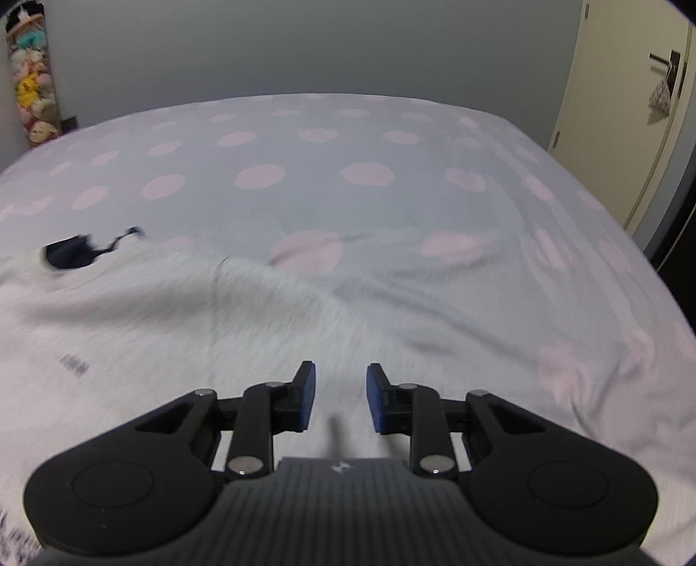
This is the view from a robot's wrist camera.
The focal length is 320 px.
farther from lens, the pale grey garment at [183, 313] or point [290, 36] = point [290, 36]
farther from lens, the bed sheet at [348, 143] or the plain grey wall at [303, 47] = plain grey wall
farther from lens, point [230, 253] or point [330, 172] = point [330, 172]
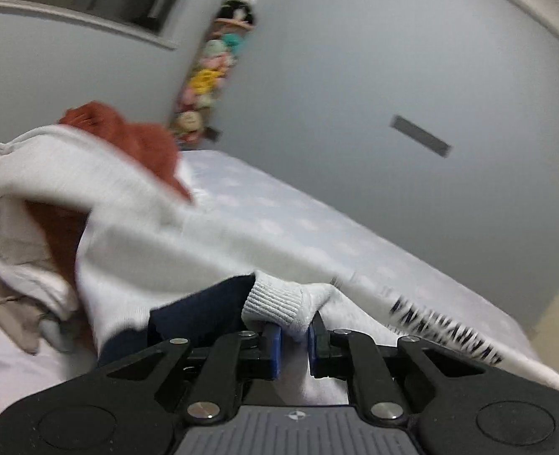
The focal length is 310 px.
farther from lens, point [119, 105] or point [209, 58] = point [209, 58]
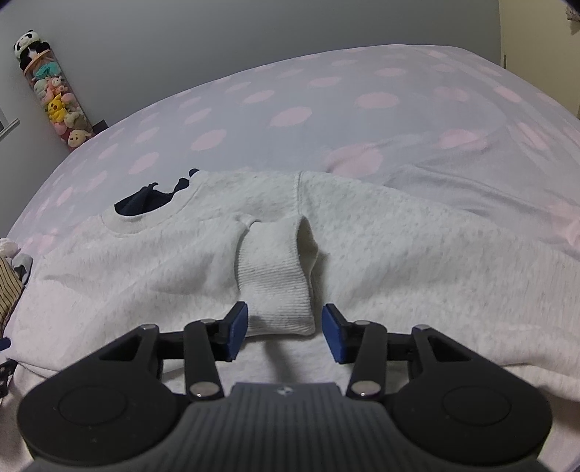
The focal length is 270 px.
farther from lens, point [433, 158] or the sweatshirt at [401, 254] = point [433, 158]
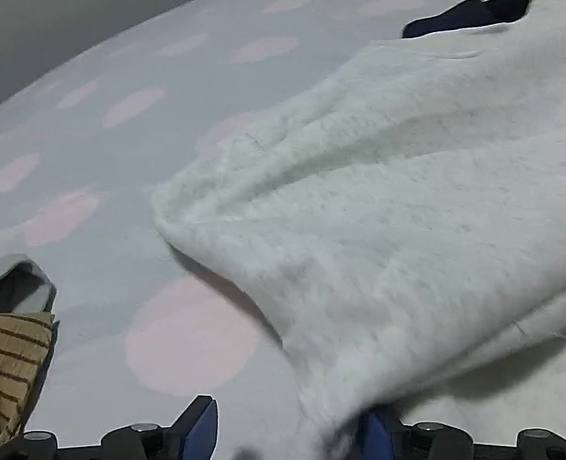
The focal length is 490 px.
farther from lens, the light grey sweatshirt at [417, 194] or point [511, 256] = light grey sweatshirt at [417, 194]
